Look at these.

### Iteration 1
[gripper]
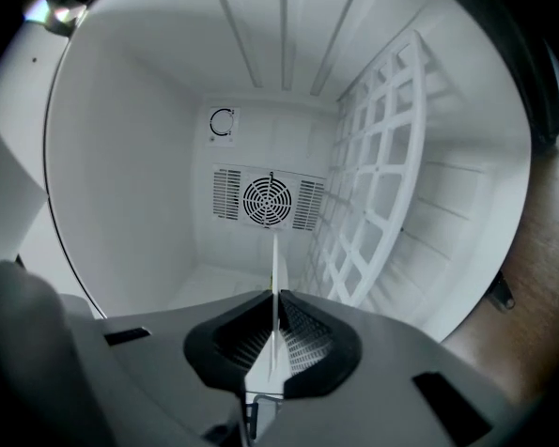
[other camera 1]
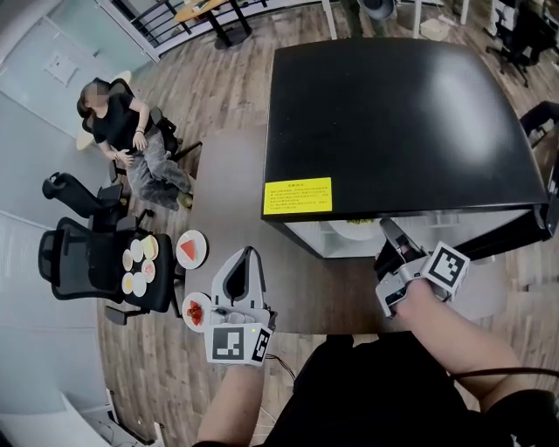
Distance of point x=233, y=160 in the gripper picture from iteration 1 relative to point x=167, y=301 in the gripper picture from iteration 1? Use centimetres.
26.4 centimetres
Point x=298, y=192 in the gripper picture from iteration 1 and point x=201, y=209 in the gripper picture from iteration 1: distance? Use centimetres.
17.9 centimetres

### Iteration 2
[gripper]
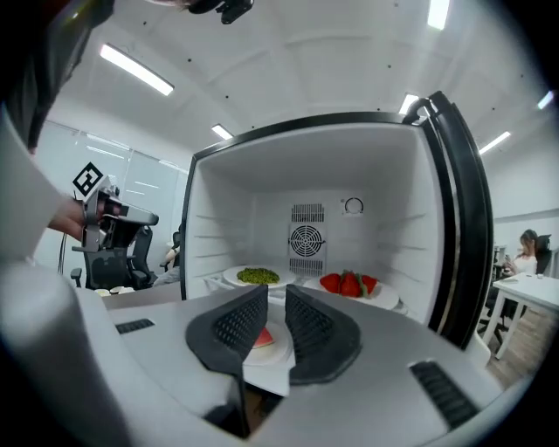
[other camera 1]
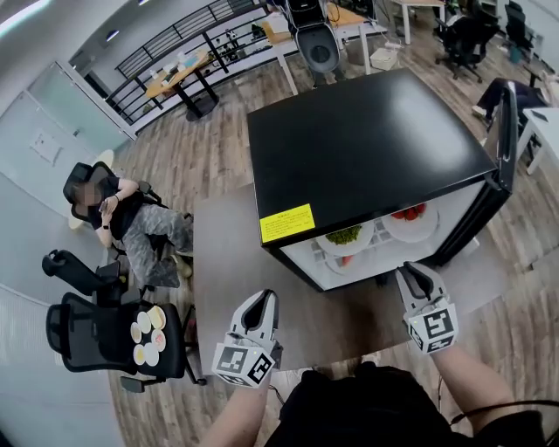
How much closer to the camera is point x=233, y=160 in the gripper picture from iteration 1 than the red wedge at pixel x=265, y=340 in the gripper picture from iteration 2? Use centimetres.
3.9 centimetres
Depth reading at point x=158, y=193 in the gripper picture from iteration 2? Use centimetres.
207.6 centimetres
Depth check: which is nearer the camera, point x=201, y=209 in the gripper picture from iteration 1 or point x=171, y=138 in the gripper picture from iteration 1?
point x=171, y=138 in the gripper picture from iteration 1
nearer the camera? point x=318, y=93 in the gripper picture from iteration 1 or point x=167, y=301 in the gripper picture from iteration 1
point x=318, y=93 in the gripper picture from iteration 1
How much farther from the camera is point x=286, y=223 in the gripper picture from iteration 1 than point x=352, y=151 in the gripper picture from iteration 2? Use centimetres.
7.4 centimetres
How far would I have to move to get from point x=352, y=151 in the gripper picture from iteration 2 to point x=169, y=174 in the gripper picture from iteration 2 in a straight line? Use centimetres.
337.8 centimetres
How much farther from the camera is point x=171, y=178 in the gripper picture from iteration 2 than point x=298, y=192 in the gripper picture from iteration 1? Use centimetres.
210.2 centimetres
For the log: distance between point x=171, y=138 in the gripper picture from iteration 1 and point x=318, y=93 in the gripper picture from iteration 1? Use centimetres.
21.4 centimetres
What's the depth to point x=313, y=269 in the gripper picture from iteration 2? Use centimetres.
33.4 centimetres
